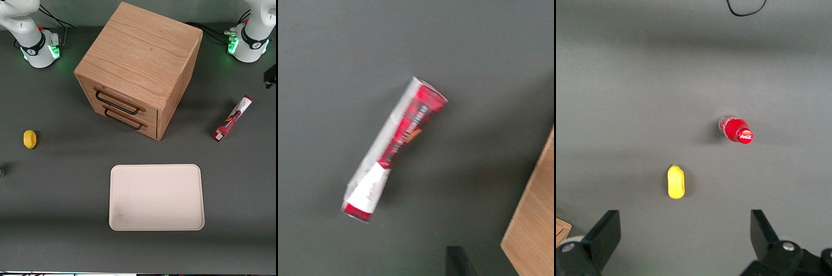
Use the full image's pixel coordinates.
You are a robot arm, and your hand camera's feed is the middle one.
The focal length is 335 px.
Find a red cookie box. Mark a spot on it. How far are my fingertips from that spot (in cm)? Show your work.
Where the fingertips would meet: at (346, 250), depth ≈ 16.3 cm
Red cookie box: at (394, 148), depth ≈ 43.6 cm
Forward = object depth − fingertip depth = 43.6 − 16.3 = 27.3 cm
Right of the fingertips ≈ 4.3 cm
Down from the fingertips ≈ -4.5 cm
Total distance = √(forward² + right² + down²) = √(27.3² + 4.3² + (-4.5)²) = 28.0 cm
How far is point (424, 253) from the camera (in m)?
0.612
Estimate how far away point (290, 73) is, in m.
0.519
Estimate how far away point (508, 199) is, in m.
0.578
